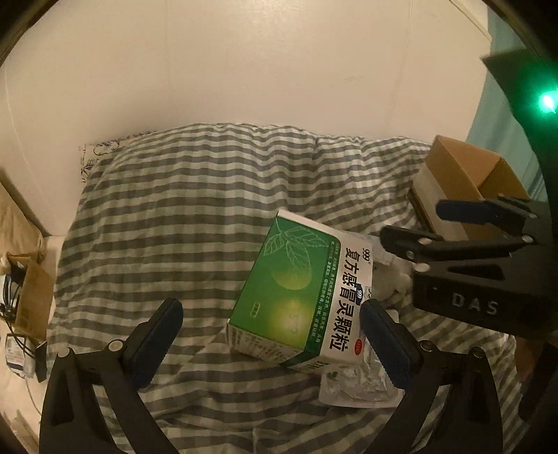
<question>How far from the green medicine box seen at <299, 296> is point <286, 138>?
(A) 0.226 m
(B) 0.495 m
(C) 0.103 m</question>
<answer>(A)</answer>
<question>Find the distance between point <286, 138> and the camera.
(A) 0.265 m
(B) 0.124 m</question>
<answer>(A)</answer>
<question>distance camera the green medicine box seen at <299, 296>
(A) 0.322 m
(B) 0.557 m
(C) 0.186 m
(D) 0.108 m</question>
<answer>(D)</answer>
<question>The bedcover seen at <181, 216> — depth?
(A) 0.109 m
(B) 0.064 m
(C) 0.186 m</question>
<answer>(C)</answer>
<question>How much farther from the viewer is point <341, 68> than point <398, 367>?
(A) 0.127 m
(B) 0.087 m
(C) 0.184 m
(D) 0.267 m</question>
<answer>(C)</answer>
